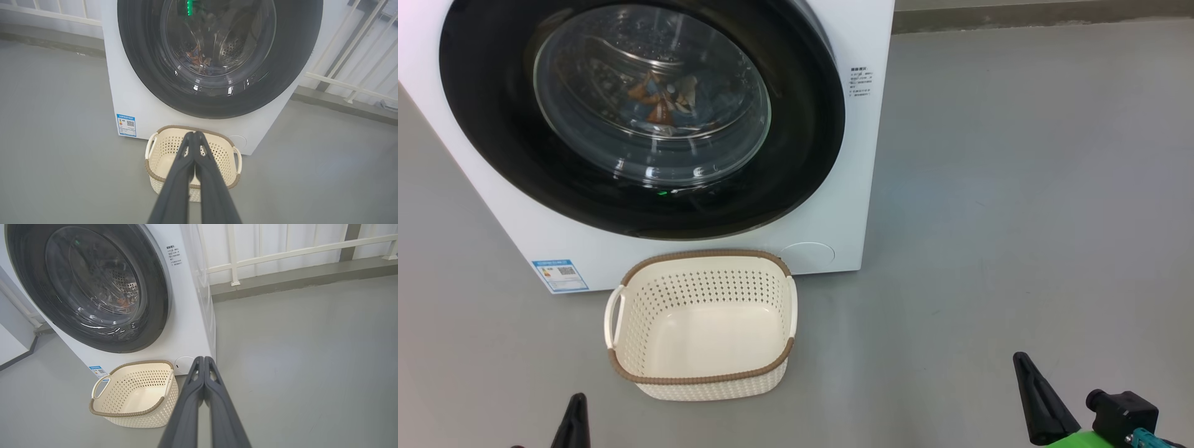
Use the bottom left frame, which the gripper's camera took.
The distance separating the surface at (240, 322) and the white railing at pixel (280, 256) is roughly 634mm.
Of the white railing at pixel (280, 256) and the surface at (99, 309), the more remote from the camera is the white railing at pixel (280, 256).
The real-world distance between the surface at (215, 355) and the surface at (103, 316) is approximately 463mm.
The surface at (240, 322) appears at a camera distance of 931mm.
